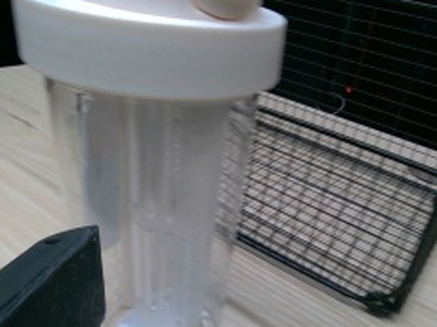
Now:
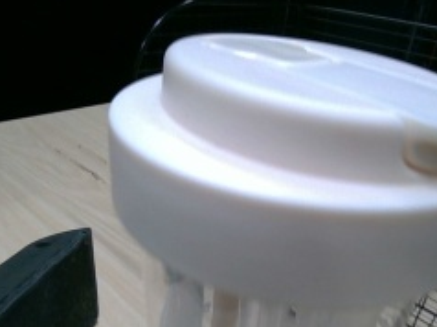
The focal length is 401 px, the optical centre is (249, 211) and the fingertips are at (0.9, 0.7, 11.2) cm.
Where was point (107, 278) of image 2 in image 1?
[38, 202]
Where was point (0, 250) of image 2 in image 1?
out of view
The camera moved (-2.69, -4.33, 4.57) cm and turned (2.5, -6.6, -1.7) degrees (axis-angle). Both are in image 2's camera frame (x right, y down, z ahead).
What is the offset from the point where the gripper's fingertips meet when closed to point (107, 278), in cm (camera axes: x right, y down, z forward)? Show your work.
In image 1: (38, 202)
Lens distortion: small
With the camera's turn undone = (38, 202) rotated by (-2.5, 6.6, 1.7) degrees = (94, 214)
Parallax in y = 214 − 278 = -64 px
Pixels from centre = 214 − 211 = 3 px
Depth = (focal length × move down − pixels from centre × move ahead) / parallax = (401 × (-4.33) − 3 × 4.57) / (-64) = (-1736.33 − 13.71) / (-64) = -1750.04 / (-64) = 27.3 cm
Right of the camera = (x − centre x) × depth / focal length = (107 − 249) × 27.3 / 401 = -9.7 cm
Down from the camera = (y − centre y) × depth / focal length = (278 − 211) × 27.3 / 401 = 4.6 cm
From the fingertips = (right, down, depth) − fingertips = (-9.7, 4.6, 27.3) − (0.9, 0.7, 11.2) = (-10.6, 3.9, 16.1) cm
Between the fingers? no
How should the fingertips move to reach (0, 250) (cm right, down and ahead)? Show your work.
In image 1: out of view, so can't triangulate
Estimated depth ≈ 28.9 cm
Right of the camera ≈ -18.1 cm
Down from the camera ≈ 2.9 cm
From the fingertips = (right, down, depth) − fingertips = (-18.1, 2.9, 28.9) − (0.9, 0.7, 11.2) = (-19.0, 2.2, 17.7) cm
Between the fingers? no
